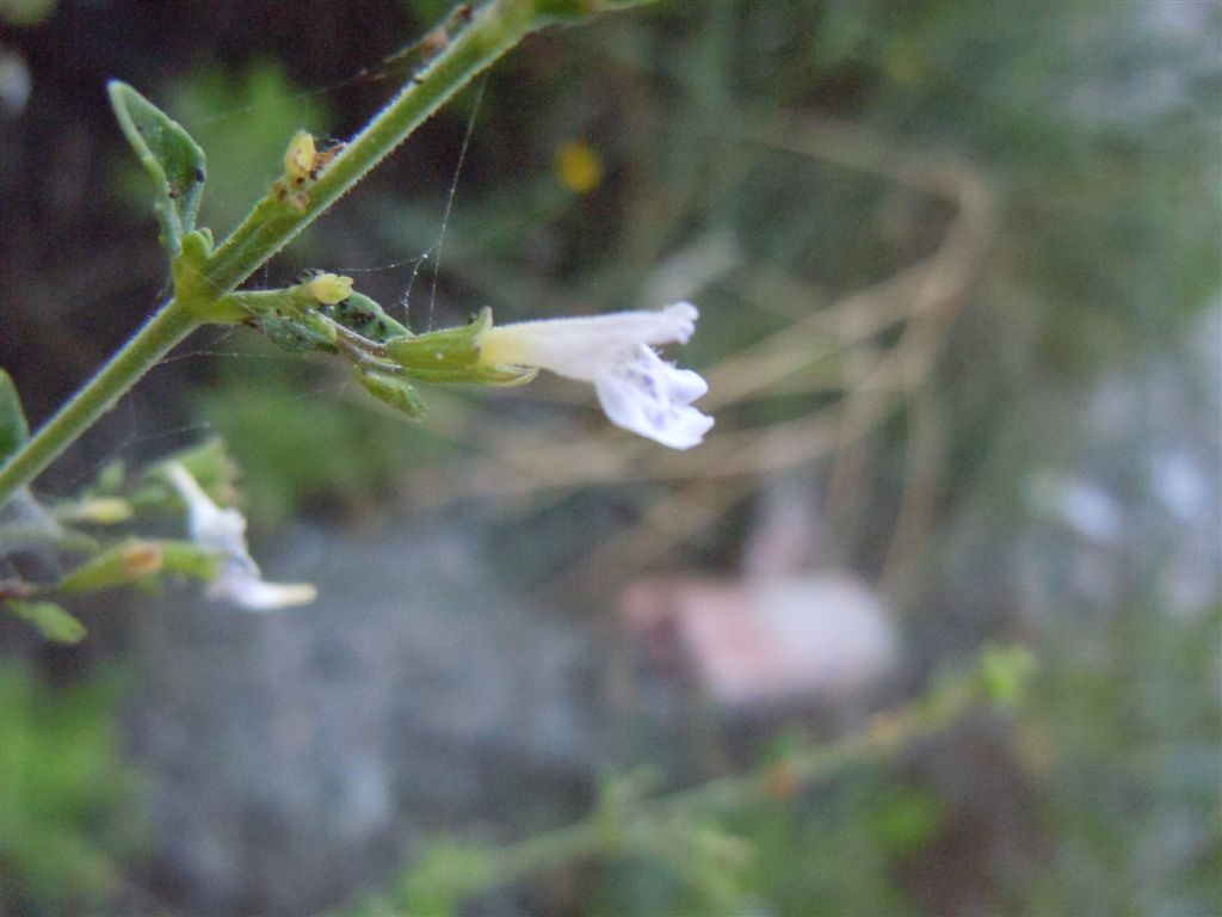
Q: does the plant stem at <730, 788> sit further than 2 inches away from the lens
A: yes
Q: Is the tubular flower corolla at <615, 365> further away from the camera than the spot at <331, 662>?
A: no
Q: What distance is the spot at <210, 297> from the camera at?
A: 7.5 centimeters
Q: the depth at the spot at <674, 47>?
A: 17.4 centimeters
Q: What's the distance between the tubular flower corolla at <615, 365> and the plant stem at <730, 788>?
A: 6.1 centimeters
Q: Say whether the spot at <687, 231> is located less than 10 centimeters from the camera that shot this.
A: no
